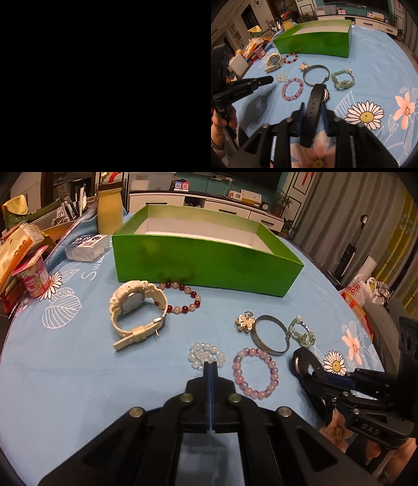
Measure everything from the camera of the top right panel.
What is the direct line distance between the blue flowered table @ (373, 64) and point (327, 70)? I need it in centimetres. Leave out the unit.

12.6

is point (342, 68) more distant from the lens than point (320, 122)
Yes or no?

yes

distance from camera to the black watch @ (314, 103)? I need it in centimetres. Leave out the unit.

11.3

